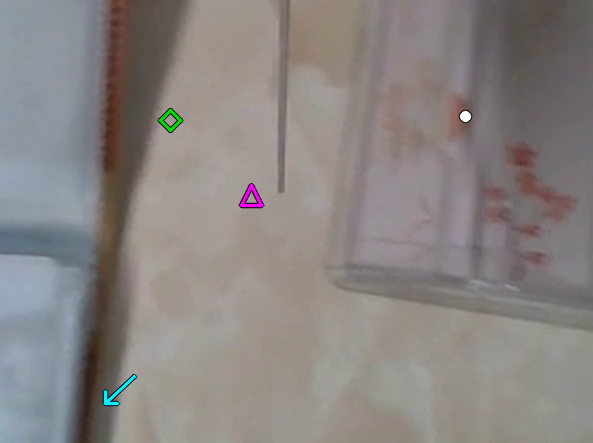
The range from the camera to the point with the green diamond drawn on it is 8.3 inches.
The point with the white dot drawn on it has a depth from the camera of 7.3 inches.
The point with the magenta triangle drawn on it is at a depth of 8.3 inches.
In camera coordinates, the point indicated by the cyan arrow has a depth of 8.1 inches.
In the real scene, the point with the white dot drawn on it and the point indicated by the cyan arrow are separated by 4.2 inches, point to point.
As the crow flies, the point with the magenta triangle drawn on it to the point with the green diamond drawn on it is 1.1 inches.
